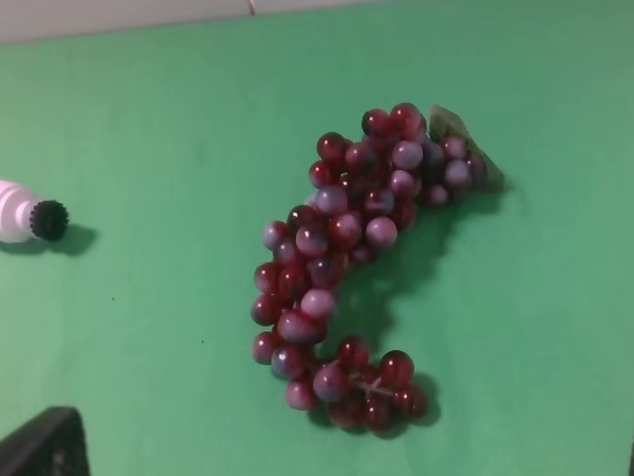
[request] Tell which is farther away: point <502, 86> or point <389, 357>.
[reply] Point <502, 86>, it's more distant.
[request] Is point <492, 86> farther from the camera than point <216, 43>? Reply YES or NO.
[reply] NO
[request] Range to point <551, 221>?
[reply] Point <551, 221> sits about 447 mm away.
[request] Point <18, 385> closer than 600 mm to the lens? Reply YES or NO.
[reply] YES
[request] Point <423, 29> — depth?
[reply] I'd estimate 604 mm.
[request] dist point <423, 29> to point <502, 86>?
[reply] roughly 101 mm
